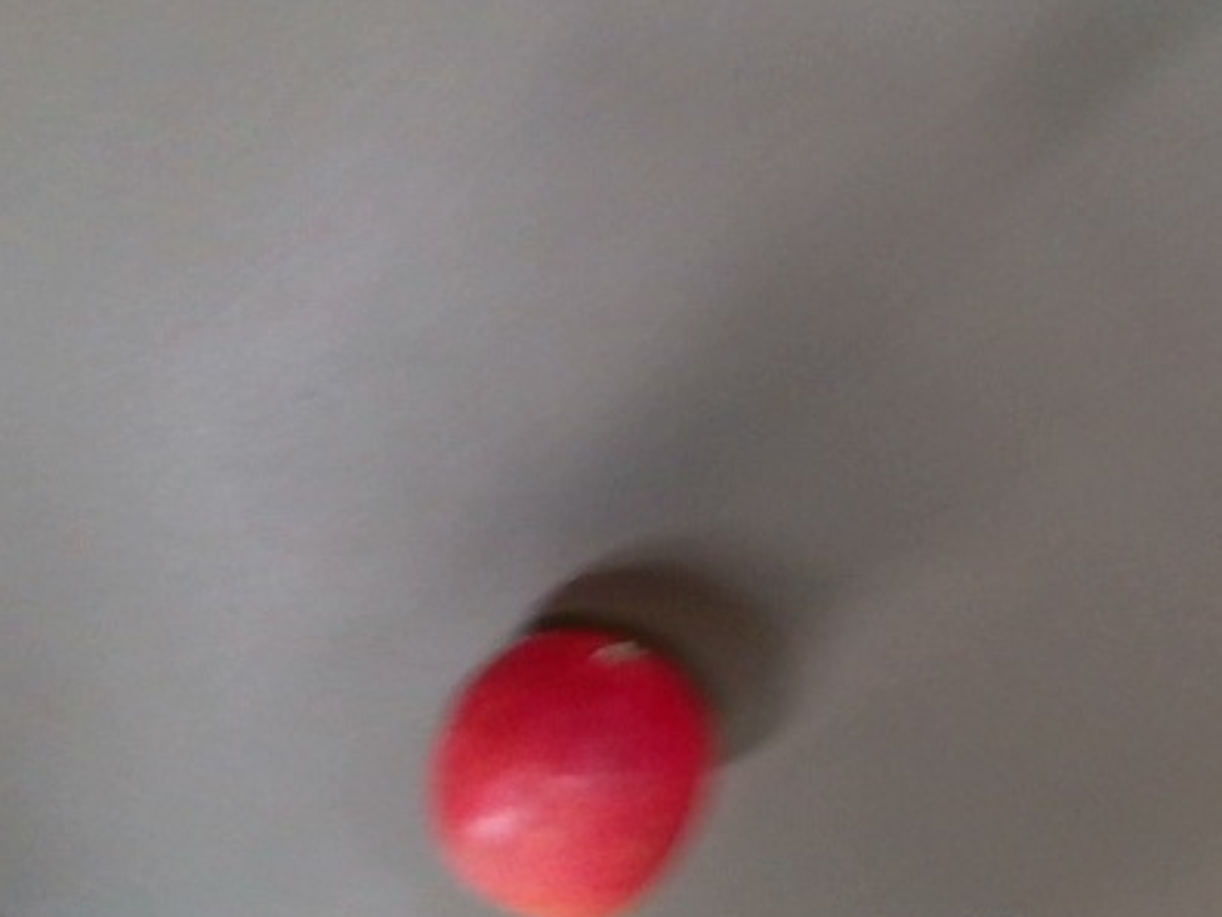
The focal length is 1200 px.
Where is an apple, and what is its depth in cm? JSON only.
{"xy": [569, 779], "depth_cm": 29.1}
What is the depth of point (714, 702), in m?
0.347
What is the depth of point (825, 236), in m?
0.272
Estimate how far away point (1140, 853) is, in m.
0.348
